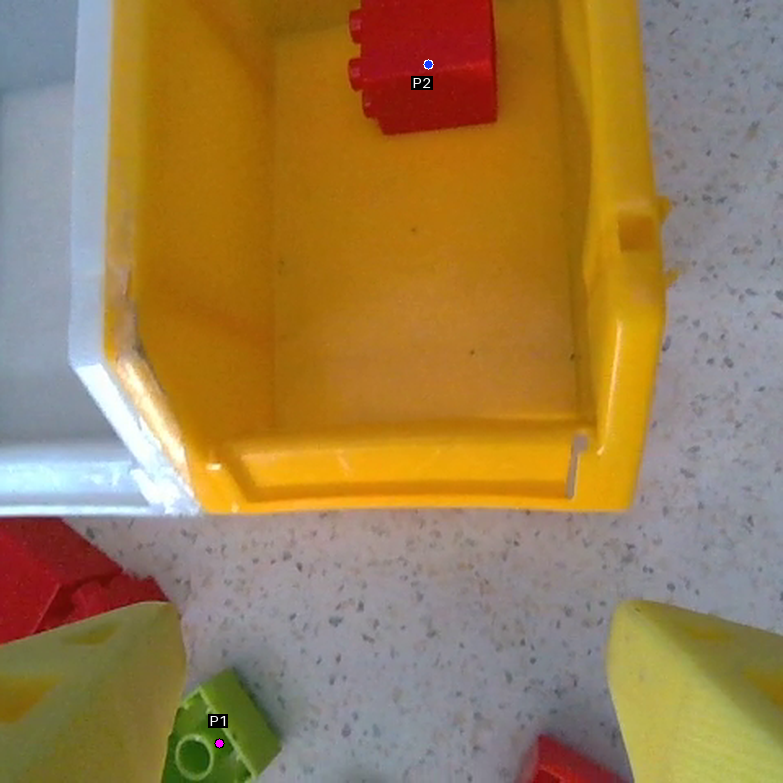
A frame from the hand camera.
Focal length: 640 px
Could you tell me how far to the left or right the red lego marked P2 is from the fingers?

Taken left-right from the claw, the red lego marked P2 is located 0.4 inches right.

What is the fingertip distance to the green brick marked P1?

The gap between the jaw tips and the green brick marked P1 is about 5.3 inches.

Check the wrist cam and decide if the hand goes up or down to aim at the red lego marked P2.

As shown by the wrist cam, the gripper reaches the red lego marked P2 in aim by moving up.

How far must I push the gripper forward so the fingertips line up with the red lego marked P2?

Along where the gripper points, the separation between its tips and the red lego marked P2 is 5.5 inches.

